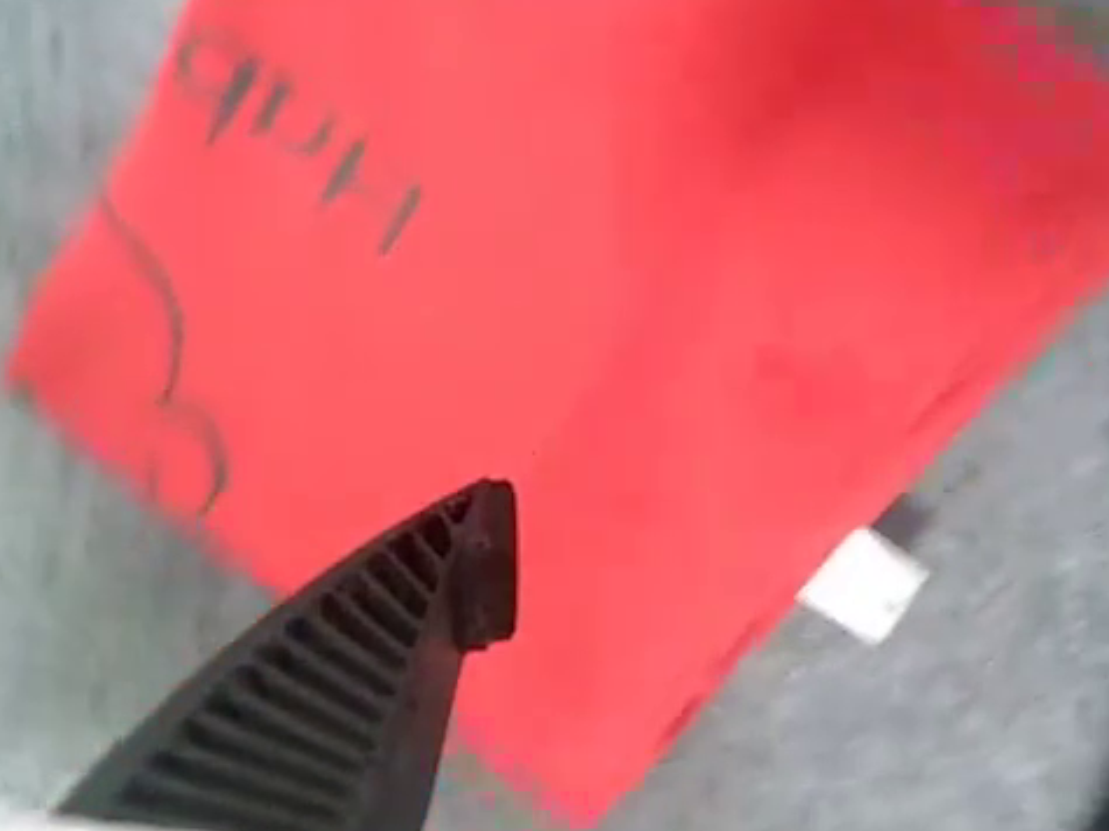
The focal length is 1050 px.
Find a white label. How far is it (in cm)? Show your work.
Location: (867, 582)
Edges: (826, 560), (904, 612)
Size in the image = √((904 - 826)² + (612 - 560)²) = 94 px
Real size ≈ 1.7 cm
Distance = focal length × real size / size in the image = 1050 × 1.7 / 94 = 19.0 cm
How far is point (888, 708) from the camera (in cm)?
19.5
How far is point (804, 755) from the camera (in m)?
0.200
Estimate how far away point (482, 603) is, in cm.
12.0
